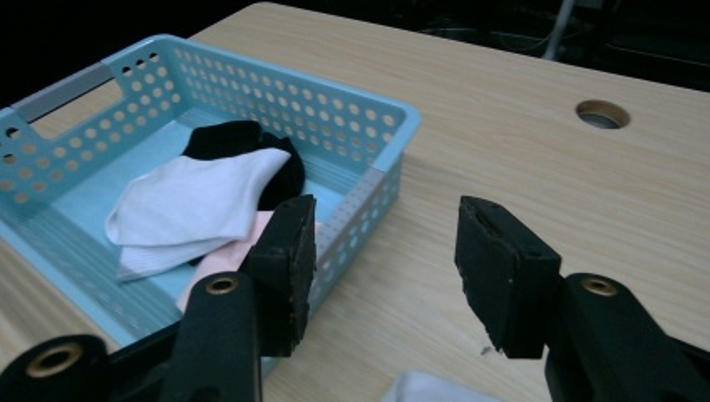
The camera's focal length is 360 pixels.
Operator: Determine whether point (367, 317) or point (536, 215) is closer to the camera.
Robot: point (367, 317)
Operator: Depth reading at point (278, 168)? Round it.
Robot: 0.29 metres
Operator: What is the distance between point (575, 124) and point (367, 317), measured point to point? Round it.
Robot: 0.28 metres
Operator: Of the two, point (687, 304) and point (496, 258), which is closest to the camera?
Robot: point (496, 258)
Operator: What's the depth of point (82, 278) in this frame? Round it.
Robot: 0.26 metres
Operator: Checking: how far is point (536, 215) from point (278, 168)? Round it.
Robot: 0.21 metres
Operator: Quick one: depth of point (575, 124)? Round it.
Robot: 0.35 metres
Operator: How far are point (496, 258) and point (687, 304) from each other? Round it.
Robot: 0.24 metres
